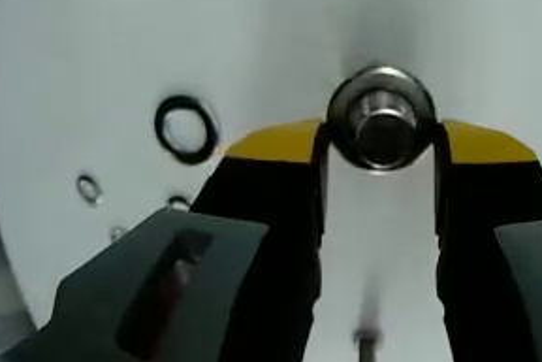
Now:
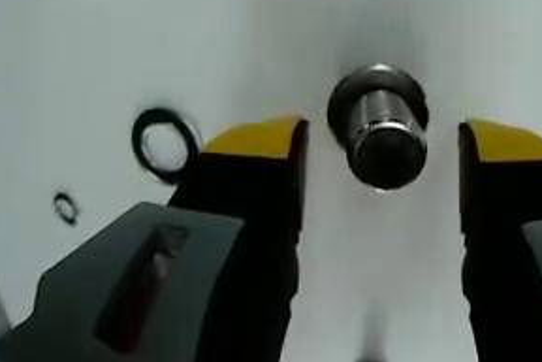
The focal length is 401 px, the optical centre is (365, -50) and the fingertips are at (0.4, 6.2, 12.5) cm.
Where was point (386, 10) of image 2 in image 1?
[385, 11]
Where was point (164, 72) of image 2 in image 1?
[183, 63]
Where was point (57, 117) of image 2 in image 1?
[81, 105]
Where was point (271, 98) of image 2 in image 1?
[283, 89]
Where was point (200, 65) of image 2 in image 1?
[216, 56]
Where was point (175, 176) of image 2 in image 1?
[195, 160]
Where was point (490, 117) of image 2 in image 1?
[467, 118]
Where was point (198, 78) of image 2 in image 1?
[212, 67]
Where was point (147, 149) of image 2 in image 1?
[168, 132]
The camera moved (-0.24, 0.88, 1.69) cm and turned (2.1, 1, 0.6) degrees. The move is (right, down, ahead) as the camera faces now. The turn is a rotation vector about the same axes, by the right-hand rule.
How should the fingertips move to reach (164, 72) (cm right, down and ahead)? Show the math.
In image 1: (183, 63)
Lens distortion: too large to triangulate
Depth by eye ≈ 14.7 cm
Right of the camera ≈ -8.4 cm
Down from the camera ≈ 5.1 cm
Offset = (right, down, depth) - fingertips = (-8.4, 5.1, 14.7) - (0.4, 6.2, 12.5) = (-8.8, -1.1, 2.2) cm
Would the fingertips close on that exact spot? no
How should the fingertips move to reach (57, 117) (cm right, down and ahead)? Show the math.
In image 1: (81, 105)
Lens distortion: too large to triangulate
Depth by eye ≈ 14.1 cm
Right of the camera ≈ -15.2 cm
Down from the camera ≈ 8.3 cm
Offset = (right, down, depth) - fingertips = (-15.2, 8.3, 14.1) - (0.4, 6.2, 12.5) = (-15.6, 2.1, 1.6) cm
Would the fingertips close on that exact spot? no
